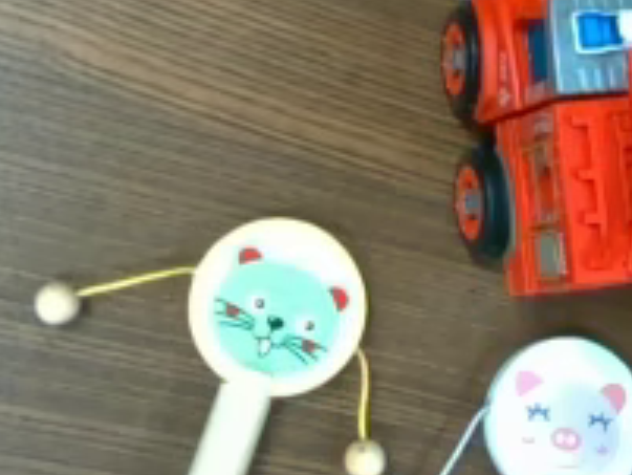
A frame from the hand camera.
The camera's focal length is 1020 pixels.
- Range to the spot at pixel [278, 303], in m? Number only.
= 0.295
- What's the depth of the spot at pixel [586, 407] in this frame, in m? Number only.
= 0.305
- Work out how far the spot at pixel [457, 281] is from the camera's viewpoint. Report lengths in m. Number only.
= 0.313
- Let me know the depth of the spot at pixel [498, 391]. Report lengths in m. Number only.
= 0.303
